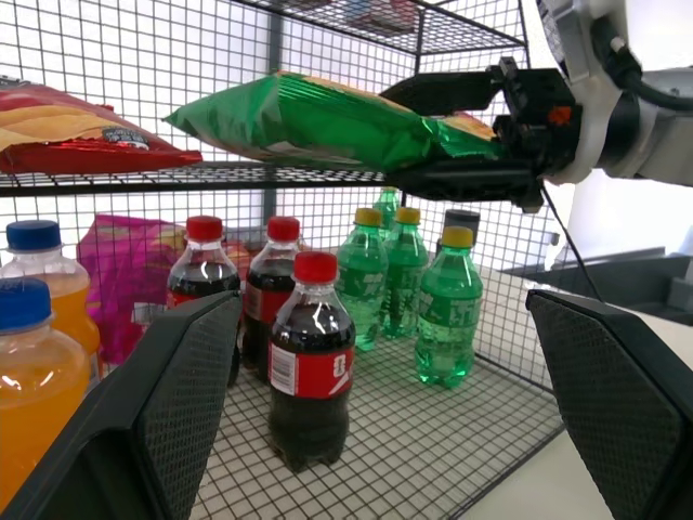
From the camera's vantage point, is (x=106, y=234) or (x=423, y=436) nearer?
(x=423, y=436)

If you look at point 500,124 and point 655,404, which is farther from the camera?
point 500,124

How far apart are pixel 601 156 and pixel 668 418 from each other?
0.21 m

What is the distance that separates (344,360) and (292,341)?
0.04 m

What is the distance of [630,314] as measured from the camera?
0.08 meters

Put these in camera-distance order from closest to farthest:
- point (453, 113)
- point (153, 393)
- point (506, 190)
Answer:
point (153, 393), point (506, 190), point (453, 113)

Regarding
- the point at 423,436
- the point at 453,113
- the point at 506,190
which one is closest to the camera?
the point at 506,190

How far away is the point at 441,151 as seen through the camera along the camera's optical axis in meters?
0.21

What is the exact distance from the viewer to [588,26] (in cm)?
18.1

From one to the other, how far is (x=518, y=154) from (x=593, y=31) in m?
0.06

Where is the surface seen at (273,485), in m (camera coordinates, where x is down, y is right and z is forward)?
(0.148, -0.048, 0.285)

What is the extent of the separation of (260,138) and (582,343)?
0.478 ft

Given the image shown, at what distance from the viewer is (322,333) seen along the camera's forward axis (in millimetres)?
279

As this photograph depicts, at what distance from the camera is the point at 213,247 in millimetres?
350

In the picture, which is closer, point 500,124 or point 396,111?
point 396,111

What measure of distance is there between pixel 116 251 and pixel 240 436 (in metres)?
0.25

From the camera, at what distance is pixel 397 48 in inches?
20.84

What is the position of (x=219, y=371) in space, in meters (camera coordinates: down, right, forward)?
(0.021, -0.026, 0.087)

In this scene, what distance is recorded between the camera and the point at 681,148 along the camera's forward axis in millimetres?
216

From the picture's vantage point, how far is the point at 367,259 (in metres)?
0.43

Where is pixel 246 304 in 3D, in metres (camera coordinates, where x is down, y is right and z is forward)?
(0.034, -0.088, 0.379)

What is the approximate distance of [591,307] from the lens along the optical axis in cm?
8.4

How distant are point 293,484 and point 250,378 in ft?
0.43
